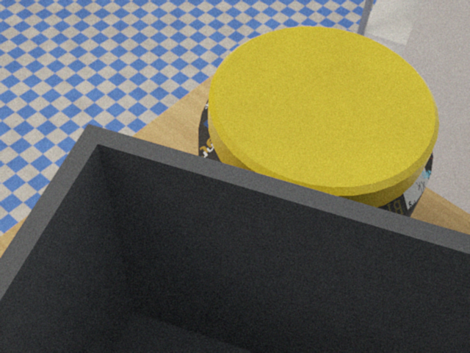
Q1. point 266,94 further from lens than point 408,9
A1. no

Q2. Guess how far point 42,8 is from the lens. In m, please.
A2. 1.79 m

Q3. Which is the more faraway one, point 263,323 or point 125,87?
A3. point 125,87

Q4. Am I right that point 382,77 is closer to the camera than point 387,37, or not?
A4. yes

